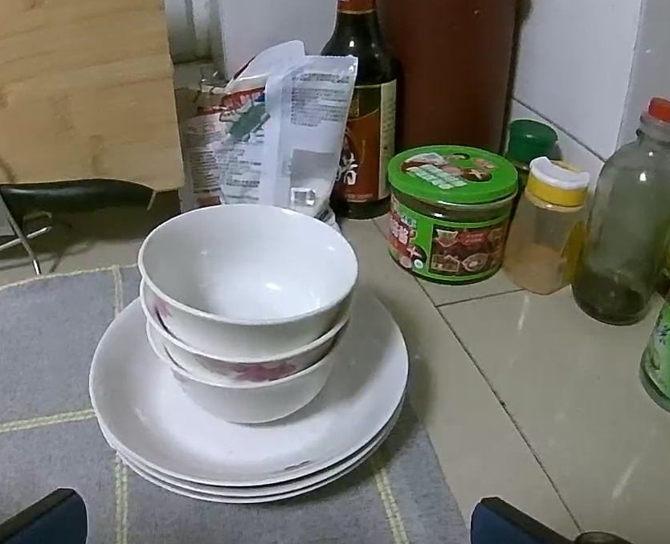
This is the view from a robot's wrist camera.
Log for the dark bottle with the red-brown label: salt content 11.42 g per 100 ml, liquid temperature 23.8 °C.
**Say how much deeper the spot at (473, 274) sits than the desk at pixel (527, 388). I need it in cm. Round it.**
8cm

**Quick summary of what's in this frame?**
White bowls are stacked on white plates on a grey cloth with yellow lines, with bottles, jars and a plastic packet behind them on a tiled counter.

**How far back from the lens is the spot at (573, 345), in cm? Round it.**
41cm

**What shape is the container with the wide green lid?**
It's a short, wide cylinder.

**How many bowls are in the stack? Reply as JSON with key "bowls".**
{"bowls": 3}

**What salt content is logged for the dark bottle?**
11.42 g per 100 ml

